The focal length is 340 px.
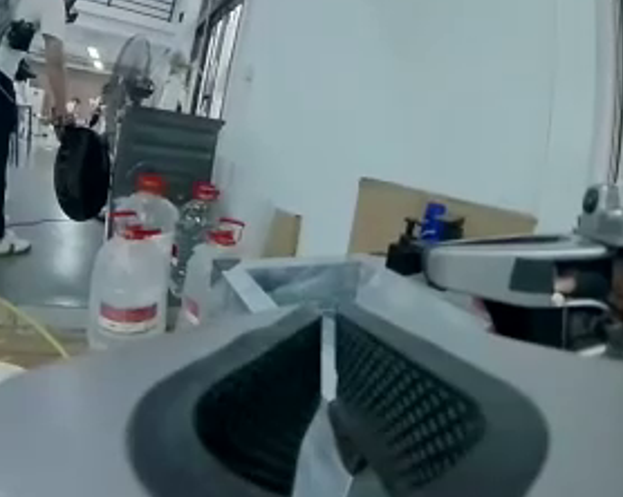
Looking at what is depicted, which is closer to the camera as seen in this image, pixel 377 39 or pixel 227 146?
pixel 377 39

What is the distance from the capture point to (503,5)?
63.9 centimetres

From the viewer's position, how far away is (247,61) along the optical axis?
2088 mm

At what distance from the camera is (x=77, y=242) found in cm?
189.3

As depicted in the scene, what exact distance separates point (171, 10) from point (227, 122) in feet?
16.108

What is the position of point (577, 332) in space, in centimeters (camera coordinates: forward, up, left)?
(18.2, -6.1, -15.8)

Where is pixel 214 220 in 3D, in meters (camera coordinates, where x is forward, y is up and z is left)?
(1.553, 0.118, 0.449)

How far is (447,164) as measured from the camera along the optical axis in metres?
0.858

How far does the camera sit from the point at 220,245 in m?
1.269

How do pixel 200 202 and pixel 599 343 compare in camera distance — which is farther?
pixel 200 202

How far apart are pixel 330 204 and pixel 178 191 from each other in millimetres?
790

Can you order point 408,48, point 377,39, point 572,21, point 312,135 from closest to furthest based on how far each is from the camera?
point 572,21 → point 408,48 → point 377,39 → point 312,135

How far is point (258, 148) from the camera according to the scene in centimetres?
188.0

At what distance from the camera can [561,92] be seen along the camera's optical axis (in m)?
0.562

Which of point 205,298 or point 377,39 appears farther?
point 205,298

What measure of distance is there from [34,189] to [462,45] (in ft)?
11.572

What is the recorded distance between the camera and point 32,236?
178.0 centimetres

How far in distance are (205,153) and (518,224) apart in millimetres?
1425

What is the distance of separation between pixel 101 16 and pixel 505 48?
273.07 inches

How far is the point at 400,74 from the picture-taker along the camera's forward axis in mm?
969

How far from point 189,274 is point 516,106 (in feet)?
4.060

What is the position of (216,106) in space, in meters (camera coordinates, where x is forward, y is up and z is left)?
(3.592, 1.594, 1.127)

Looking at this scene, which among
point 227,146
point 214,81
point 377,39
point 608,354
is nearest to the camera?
point 608,354
